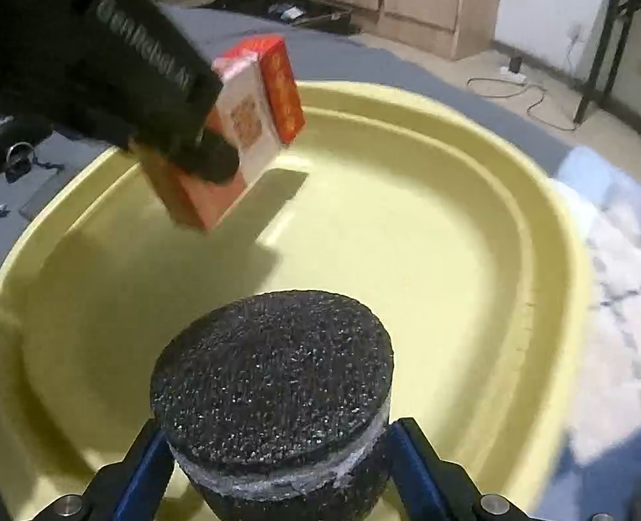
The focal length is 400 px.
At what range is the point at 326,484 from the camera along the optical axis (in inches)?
3.23

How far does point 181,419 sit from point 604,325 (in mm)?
239

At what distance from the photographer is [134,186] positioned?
0.758 feet

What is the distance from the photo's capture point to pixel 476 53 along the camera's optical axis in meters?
1.63

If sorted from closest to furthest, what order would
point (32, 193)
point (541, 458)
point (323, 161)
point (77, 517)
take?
1. point (77, 517)
2. point (541, 458)
3. point (323, 161)
4. point (32, 193)

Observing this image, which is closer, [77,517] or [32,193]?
[77,517]

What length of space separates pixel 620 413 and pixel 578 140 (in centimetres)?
144.7

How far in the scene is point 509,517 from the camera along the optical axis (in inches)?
2.58

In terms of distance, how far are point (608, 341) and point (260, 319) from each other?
0.21m

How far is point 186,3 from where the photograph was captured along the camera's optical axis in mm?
1695

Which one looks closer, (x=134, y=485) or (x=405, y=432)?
(x=134, y=485)

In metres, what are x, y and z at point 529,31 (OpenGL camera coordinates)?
(0.979, 1.095, -1.494)

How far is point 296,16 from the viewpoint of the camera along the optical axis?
4.830 feet

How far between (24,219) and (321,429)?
33.2 centimetres

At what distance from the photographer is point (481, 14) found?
146.8 centimetres

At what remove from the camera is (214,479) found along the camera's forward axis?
0.08 meters

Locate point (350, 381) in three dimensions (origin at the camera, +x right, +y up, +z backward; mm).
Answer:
(7, -28, -94)

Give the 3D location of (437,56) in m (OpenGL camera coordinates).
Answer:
(0.514, 0.892, -1.564)

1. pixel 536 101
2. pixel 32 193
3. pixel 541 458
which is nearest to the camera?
pixel 541 458

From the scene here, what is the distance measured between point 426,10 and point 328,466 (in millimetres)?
1811

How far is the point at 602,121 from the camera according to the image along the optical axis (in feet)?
4.54

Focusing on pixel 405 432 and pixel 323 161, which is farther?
pixel 323 161

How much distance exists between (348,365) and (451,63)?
1762 millimetres
